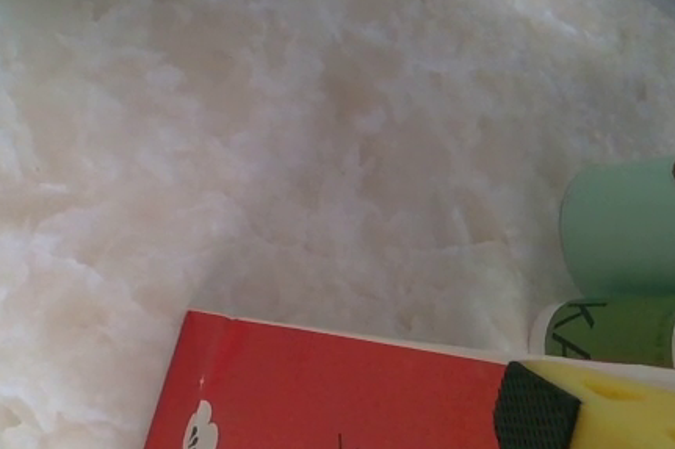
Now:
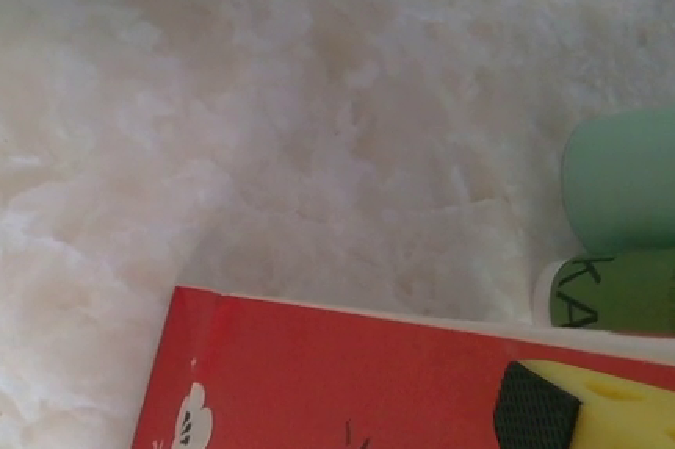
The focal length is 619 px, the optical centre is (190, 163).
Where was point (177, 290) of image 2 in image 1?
[189, 314]
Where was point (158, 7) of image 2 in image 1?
[182, 50]
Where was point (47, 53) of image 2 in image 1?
[79, 90]
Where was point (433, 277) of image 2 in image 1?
[432, 314]
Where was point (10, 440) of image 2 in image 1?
[27, 448]
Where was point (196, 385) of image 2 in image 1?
[204, 402]
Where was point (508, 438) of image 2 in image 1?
on the gripper
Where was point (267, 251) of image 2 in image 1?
[274, 281]
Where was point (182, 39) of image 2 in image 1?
[202, 81]
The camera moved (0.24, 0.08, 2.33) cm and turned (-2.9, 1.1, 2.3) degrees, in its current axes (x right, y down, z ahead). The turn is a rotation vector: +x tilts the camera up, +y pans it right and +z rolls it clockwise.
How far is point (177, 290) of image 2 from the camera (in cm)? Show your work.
In image 1: (189, 314)
Lens distortion: small
With the camera's turn undone = (189, 314) rotated by (2.9, -1.1, -2.3) degrees = (183, 281)
Disparity in y = 281 - 290 = -9 px, too small to triangulate
Depth by eye ≈ 29.2 cm
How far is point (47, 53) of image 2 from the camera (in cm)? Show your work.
In image 1: (79, 90)
Lens distortion: small
With the camera's turn undone = (79, 90) rotated by (2.9, -1.1, -2.3) degrees = (62, 63)
Disparity in x = 62 - 47 = 15 px
Pixels from centre = 62 - 190 = -128 px
Depth = (focal length · move right - pixels from centre · move ahead) / disparity = (619 · 0.24 - (-128) · 2.33) / 15 = (148.56 - (-298.24)) / 15 = 446.8 / 15 = 29.8 cm
